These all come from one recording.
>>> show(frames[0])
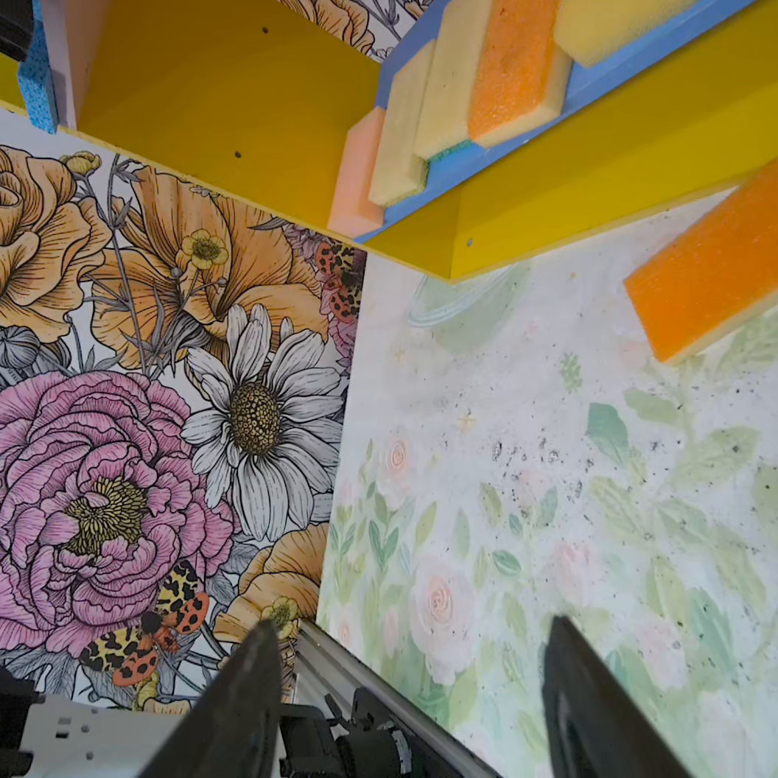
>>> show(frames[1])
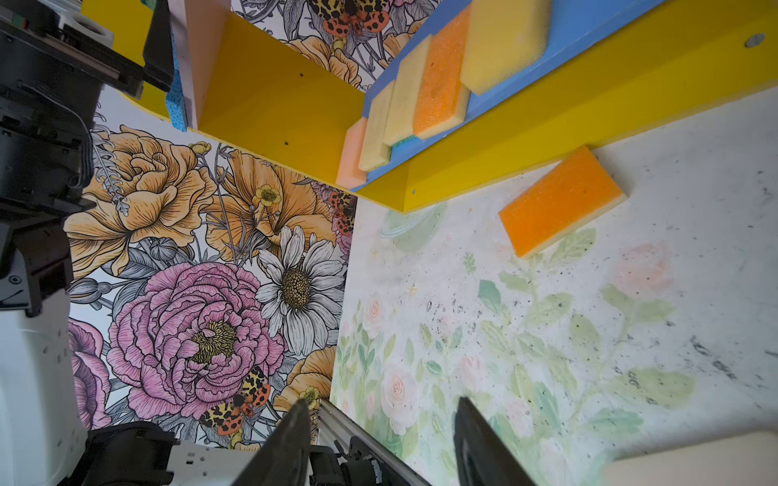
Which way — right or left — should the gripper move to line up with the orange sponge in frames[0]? Right
